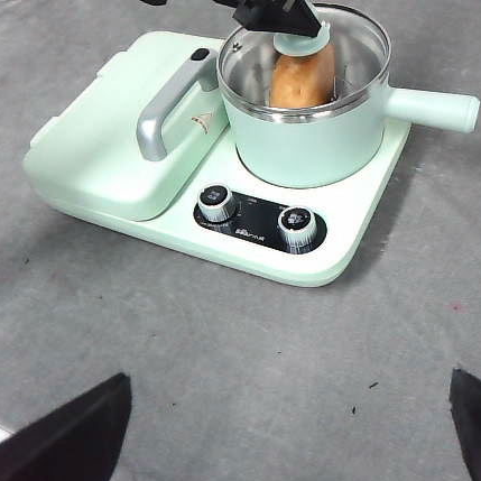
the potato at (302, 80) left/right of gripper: right
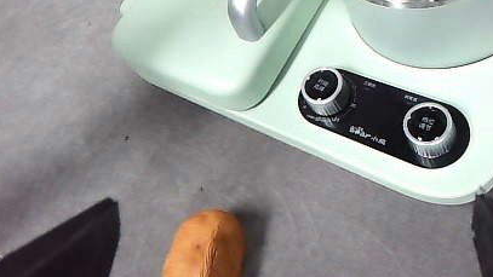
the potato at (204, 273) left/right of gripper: left
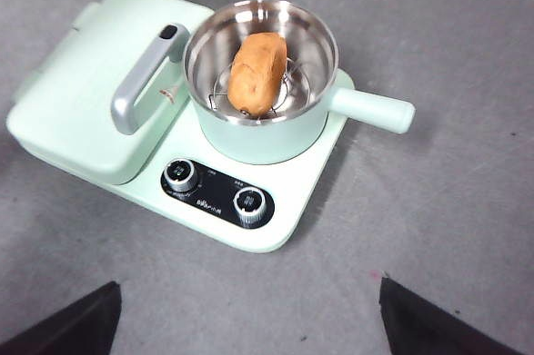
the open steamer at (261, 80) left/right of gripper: right
